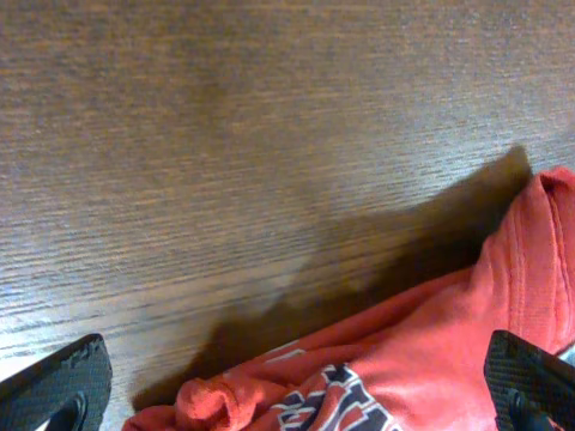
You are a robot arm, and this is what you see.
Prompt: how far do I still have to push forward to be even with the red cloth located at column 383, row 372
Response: 5.3 centimeters

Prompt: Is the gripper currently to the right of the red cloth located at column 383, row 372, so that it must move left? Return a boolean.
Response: False

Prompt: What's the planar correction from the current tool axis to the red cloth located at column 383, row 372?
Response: 3.8 centimeters to the right; 6.5 centimeters down

